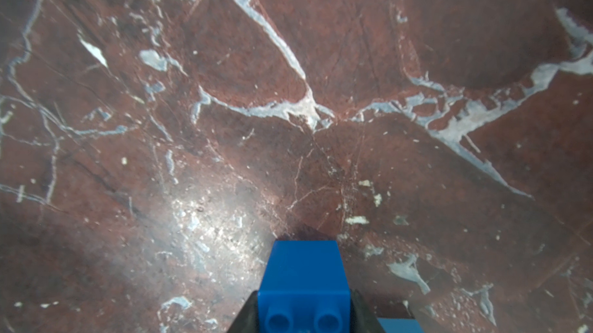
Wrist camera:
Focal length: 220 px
In the plane at right angles to the fingers, the tool must move to align with the blue square at (302, 272) by 0.0 inches to the left and 0.7 inches up.
